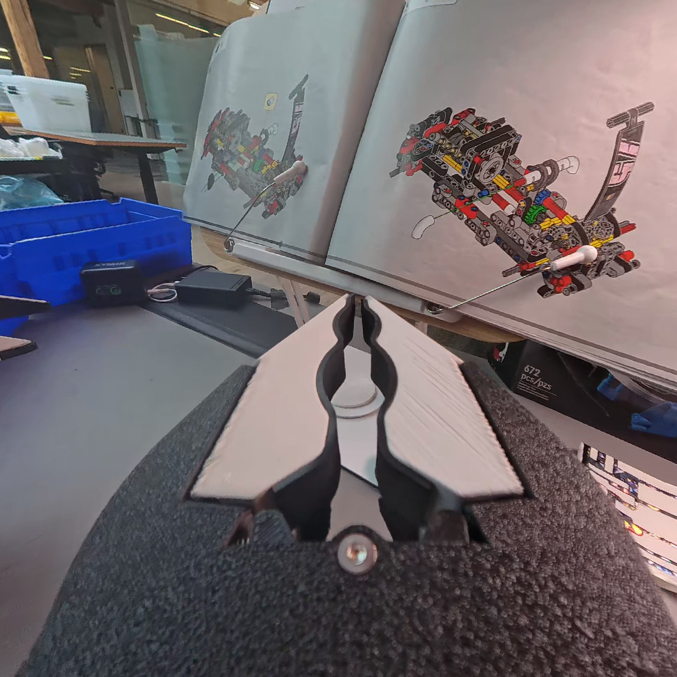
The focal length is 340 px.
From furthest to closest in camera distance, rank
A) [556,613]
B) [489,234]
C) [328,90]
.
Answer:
[328,90], [489,234], [556,613]

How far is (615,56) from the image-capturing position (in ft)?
0.57

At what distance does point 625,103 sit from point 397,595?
25.6cm

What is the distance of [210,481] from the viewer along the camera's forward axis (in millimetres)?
68

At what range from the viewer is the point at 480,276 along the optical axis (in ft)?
0.67

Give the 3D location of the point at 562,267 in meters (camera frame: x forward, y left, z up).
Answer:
(0.184, -0.126, 0.040)

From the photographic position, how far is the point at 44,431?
1.107 ft

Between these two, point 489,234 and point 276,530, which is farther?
point 489,234

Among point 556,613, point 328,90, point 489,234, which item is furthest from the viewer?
point 328,90

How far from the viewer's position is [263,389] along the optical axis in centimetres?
8.9

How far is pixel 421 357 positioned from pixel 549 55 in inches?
8.25

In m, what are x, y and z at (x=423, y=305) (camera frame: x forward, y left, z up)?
(0.219, -0.056, 0.022)

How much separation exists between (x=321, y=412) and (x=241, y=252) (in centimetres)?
24.5

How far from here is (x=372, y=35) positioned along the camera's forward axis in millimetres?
234

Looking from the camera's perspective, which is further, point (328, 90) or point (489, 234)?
point (328, 90)

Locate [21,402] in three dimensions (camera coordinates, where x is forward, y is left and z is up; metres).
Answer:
(0.370, 0.317, -0.063)

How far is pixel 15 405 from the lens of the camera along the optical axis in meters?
0.37

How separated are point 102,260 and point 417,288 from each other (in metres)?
0.57

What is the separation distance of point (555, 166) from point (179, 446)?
0.23m

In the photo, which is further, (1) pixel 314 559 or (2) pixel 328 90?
(2) pixel 328 90

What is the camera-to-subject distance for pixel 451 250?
0.20 meters

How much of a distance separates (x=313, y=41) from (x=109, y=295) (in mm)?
456

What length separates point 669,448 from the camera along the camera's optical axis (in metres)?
0.31
